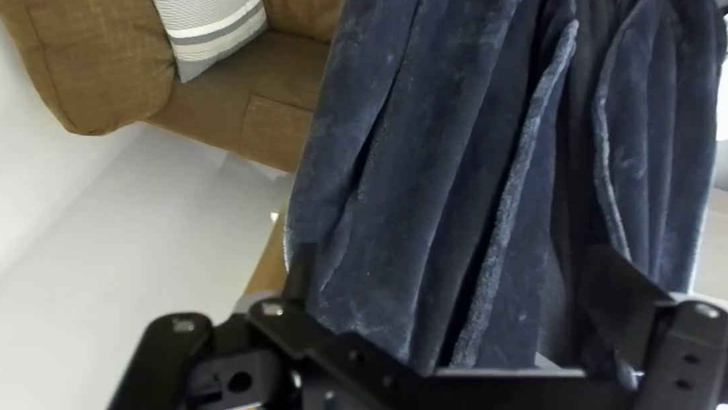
**Give a pixel on the brown cushioned sofa, and its distance along the optical axis in metres. Answer "absent" if you can't see it.**
(94,53), 1.15 meters

**The point at (286,87) is how far from the camera, in metres? Tell me briefly.**
About 1.30 meters.

**Is there a pale striped pillow in this image?**
yes

